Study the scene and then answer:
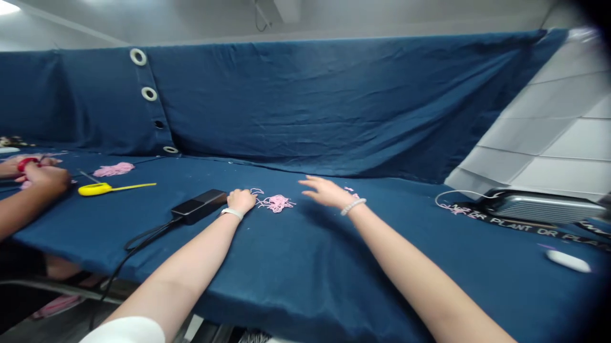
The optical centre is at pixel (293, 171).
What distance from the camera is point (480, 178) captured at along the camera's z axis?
1.875ft

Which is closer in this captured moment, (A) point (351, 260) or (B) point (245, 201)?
(A) point (351, 260)

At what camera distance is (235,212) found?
1.210ft

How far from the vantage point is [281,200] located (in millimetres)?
475

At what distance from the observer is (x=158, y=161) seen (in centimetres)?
83.2

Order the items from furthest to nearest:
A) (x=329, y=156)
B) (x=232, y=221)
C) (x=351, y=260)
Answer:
1. (x=329, y=156)
2. (x=232, y=221)
3. (x=351, y=260)

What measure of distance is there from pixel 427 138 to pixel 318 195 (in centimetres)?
61.7

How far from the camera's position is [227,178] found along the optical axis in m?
0.660

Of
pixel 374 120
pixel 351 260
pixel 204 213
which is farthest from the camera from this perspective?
pixel 374 120

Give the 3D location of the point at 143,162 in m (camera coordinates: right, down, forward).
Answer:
(-0.808, -0.061, 0.808)

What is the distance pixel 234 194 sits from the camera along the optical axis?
46.3 cm

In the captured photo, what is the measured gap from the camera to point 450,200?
1.951ft

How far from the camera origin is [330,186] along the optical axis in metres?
0.348

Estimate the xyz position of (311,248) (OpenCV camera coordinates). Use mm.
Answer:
(38, 219, 318)

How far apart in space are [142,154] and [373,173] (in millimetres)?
1308

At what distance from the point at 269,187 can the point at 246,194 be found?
13.5cm

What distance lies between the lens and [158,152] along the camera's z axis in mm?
895

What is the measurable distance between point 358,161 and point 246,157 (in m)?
0.648

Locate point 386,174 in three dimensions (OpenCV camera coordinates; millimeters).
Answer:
(452, 20, 728)

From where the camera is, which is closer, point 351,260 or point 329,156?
point 351,260

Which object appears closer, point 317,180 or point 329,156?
point 317,180

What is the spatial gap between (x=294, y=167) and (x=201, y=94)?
61.4 centimetres

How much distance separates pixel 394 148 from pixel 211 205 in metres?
0.747
